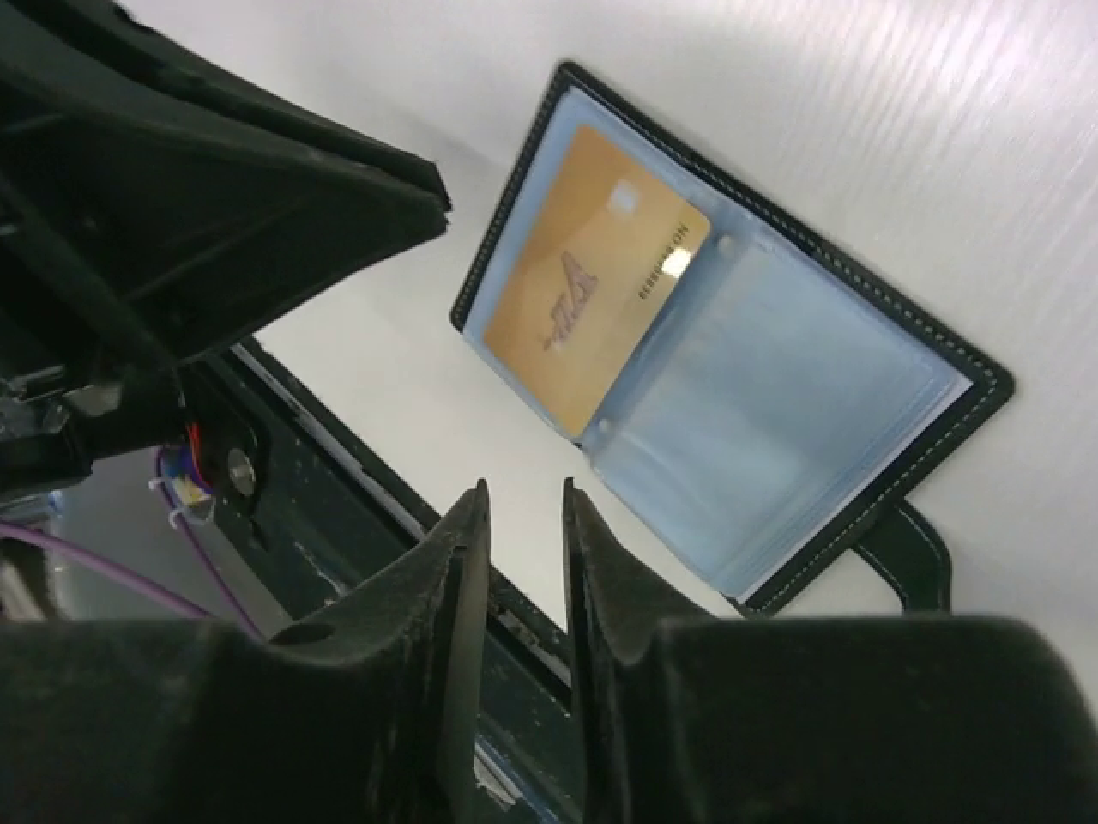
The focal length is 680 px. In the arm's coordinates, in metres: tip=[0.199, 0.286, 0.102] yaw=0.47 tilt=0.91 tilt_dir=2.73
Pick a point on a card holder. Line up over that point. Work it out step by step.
Card holder: at (767, 419)
Spot straight below the gripper: (689, 437)
Gap right in the image ≈ 0.023 m
Gap up in the image ≈ 0.008 m
Image right, in the arm's axes = (cos(yaw), sin(yaw)) = (cos(0.47), sin(0.47)) = (0.892, 0.453)
Image up, in the arm's axes = (-sin(yaw), cos(yaw)) = (-0.453, 0.892)
Move = gap right × image right + gap up × image up = 0.023 × (0.892, 0.453) + 0.008 × (-0.453, 0.892) = (0.017, 0.018) m
Goal = tip + move = (0.199, 0.286) + (0.017, 0.018) = (0.216, 0.304) m
Length of the move = √(0.017² + 0.018²) = 0.025 m
Lined up to begin with (within 0.02 m)? 0.025 ≥ 0.02, so no
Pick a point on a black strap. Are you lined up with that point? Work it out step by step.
Black strap: at (901, 548)
Spot straight below the gripper: (689, 437)
Gap right in the image ≈ 0.061 m
Gap up in the image ≈ -0.022 m
Image right, in the arm's axes = (cos(yaw), sin(yaw)) = (cos(0.47), sin(0.47)) = (0.892, 0.453)
Image up, in the arm's axes = (-sin(yaw), cos(yaw)) = (-0.453, 0.892)
Move = gap right × image right + gap up × image up = 0.061 × (0.892, 0.453) + (-0.022) × (-0.453, 0.892) = (0.064, 0.008) m
Goal = tip + move = (0.199, 0.286) + (0.064, 0.008) = (0.263, 0.294) m
Length of the move = √(0.064² + 0.008²) = 0.064 m
Lined up (within 0.02 m)? 0.064 ≥ 0.02, so no
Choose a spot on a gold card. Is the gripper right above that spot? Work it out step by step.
Gold card: at (611, 241)
Spot straight below the gripper: (689, 437)
Gap right in the image ≈ -0.023 m
Gap up in the image ≈ 0.058 m
Image right, in the arm's axes = (cos(yaw), sin(yaw)) = (cos(0.47), sin(0.47)) = (0.892, 0.453)
Image up, in the arm's axes = (-sin(yaw), cos(yaw)) = (-0.453, 0.892)
Move = gap right × image right + gap up × image up = -0.023 × (0.892, 0.453) + 0.058 × (-0.453, 0.892) = (-0.047, 0.041) m
Goal = tip + move = (0.199, 0.286) + (-0.047, 0.041) = (0.152, 0.327) m
Length of the move = √((-0.047)² + 0.041²) = 0.062 m
Lined up (within 0.02 m)? 0.062 ≥ 0.02, so no
